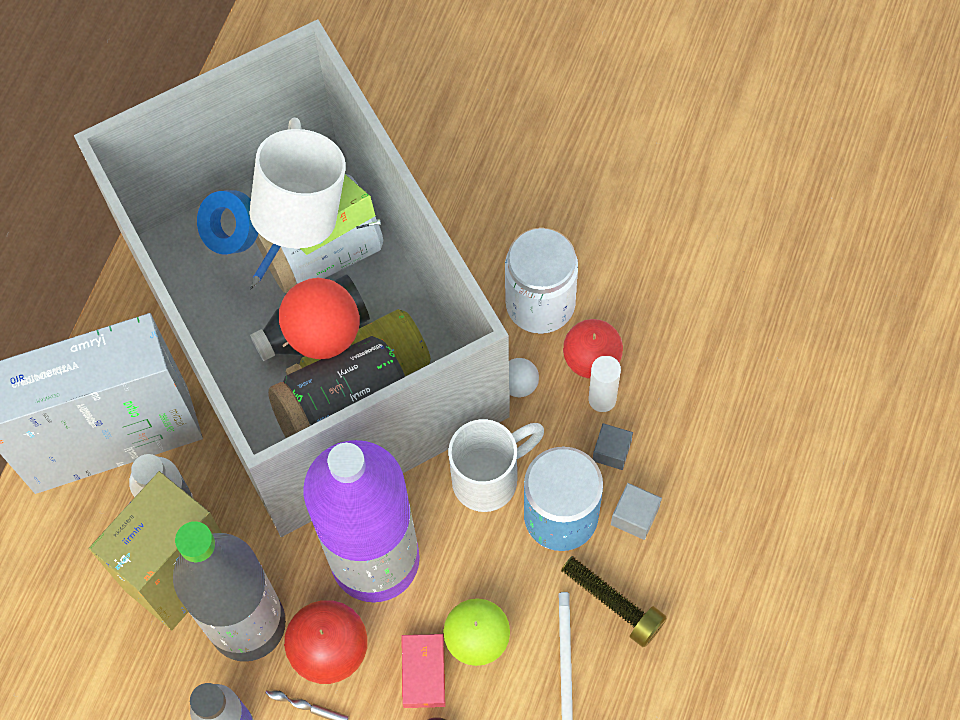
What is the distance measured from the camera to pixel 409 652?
5.502 ft

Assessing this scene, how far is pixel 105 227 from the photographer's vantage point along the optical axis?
289.2 cm

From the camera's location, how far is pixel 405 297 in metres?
1.83

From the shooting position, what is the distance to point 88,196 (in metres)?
2.91

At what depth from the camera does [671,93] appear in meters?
1.92

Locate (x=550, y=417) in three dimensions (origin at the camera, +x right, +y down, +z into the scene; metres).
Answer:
(0.072, 0.058, 1.785)

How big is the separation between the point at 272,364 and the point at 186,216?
197 millimetres

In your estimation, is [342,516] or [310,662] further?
[310,662]

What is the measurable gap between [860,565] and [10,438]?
82.3cm

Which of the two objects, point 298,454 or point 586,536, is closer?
point 298,454

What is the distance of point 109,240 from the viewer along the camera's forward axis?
2883mm

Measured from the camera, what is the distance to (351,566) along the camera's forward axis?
1596 millimetres

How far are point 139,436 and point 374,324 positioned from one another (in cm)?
25.6

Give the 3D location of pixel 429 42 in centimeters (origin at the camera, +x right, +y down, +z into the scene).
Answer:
(-5.6, -35.2, 194.9)

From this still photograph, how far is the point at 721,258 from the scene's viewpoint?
1.84 meters

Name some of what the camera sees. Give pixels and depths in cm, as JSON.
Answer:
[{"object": "bottle", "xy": [227, 593], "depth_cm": 150.9}, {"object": "bolt", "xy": [617, 603], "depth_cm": 168.7}]

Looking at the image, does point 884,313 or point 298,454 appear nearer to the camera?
point 298,454

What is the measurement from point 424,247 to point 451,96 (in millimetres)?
278
